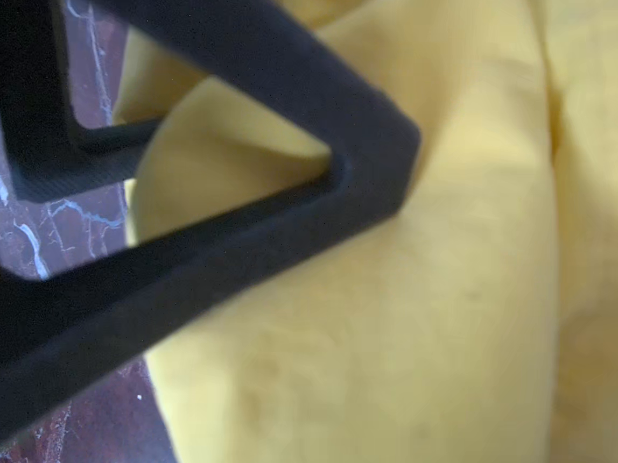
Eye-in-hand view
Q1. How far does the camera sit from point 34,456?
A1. 0.252m

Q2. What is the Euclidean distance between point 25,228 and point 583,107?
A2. 0.323m

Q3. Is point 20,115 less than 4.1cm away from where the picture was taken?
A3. no

